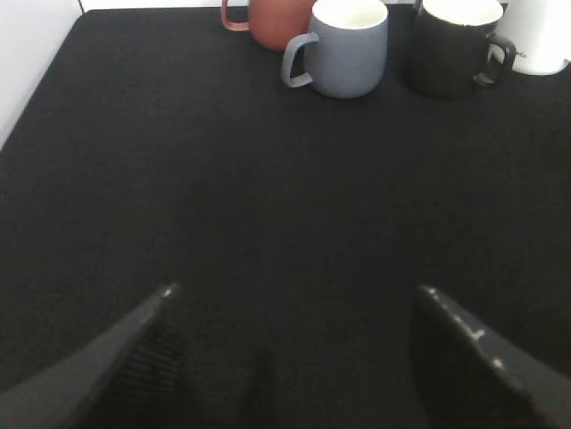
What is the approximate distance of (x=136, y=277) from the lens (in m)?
0.324

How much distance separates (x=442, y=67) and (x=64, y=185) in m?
0.382

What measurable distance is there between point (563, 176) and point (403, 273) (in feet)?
0.625

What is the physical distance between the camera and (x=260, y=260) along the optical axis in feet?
1.097

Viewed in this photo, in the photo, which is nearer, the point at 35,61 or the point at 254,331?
the point at 254,331

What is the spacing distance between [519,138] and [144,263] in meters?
0.367

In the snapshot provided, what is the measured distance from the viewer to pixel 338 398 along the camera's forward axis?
269 millimetres

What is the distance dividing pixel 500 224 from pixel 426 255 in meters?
0.074

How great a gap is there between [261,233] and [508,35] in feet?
1.271

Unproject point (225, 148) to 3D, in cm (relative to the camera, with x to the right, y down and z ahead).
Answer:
(-5.8, -4.9, 41.9)

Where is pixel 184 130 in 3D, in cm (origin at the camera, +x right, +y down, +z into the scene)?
(-10.1, -7.0, 43.8)

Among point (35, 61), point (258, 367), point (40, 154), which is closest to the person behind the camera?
point (258, 367)

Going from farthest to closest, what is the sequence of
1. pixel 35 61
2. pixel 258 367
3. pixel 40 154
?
1. pixel 35 61
2. pixel 40 154
3. pixel 258 367

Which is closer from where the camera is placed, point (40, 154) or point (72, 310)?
point (72, 310)

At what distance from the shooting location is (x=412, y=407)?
10.46 inches

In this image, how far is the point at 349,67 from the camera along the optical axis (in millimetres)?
432

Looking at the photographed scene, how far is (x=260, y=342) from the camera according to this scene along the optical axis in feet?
0.957

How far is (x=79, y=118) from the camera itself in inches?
17.65

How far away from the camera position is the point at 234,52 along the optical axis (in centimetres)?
53.8

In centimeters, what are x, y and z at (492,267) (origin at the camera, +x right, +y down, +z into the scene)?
(15.6, 5.1, 33.3)

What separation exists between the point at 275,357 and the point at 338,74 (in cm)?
27.9

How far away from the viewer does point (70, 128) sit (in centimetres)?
43.8

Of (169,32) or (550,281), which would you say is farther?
(169,32)
